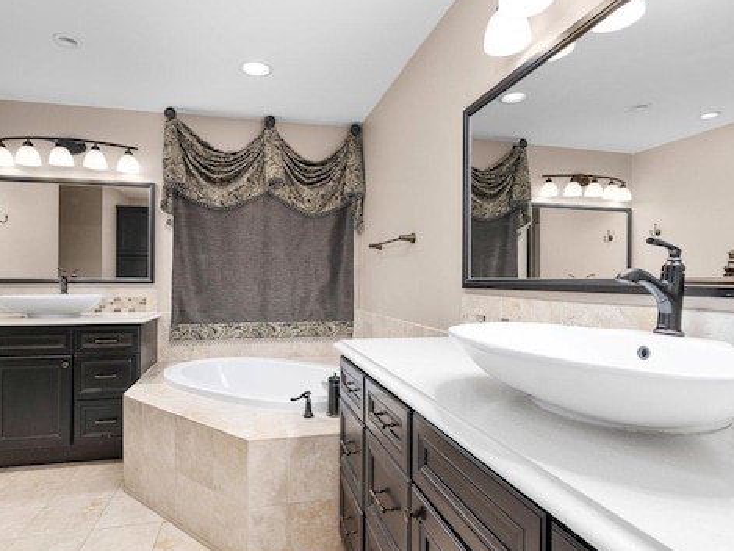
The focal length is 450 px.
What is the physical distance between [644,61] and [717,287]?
60cm

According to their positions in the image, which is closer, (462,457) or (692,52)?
(462,457)

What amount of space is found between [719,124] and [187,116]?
11.3 ft

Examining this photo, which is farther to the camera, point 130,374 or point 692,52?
point 130,374

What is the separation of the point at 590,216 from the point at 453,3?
1.34 meters

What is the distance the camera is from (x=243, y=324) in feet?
11.8

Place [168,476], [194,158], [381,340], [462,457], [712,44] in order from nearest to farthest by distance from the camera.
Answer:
1. [462,457]
2. [712,44]
3. [381,340]
4. [168,476]
5. [194,158]

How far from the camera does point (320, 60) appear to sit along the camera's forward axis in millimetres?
2688

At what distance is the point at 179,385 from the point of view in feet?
8.55

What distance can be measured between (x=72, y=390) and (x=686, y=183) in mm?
3299

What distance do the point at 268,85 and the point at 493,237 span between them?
2016 millimetres

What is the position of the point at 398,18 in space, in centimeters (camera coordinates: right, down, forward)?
(15, -127, 226)

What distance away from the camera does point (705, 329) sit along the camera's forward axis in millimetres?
1051

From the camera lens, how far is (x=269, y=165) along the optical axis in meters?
3.54

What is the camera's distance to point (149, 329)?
10.5ft

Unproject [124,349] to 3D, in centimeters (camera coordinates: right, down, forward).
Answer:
(-160, 49, 294)

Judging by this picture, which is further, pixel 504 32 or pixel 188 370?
pixel 188 370

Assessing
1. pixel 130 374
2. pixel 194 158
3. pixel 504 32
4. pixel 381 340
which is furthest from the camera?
pixel 194 158

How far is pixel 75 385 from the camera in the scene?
2847 millimetres

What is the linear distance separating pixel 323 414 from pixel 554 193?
4.75 feet

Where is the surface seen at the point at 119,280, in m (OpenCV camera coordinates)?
(-1.90, 0.04, 3.41)

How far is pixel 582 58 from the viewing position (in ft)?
4.57

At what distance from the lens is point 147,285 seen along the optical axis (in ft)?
11.4
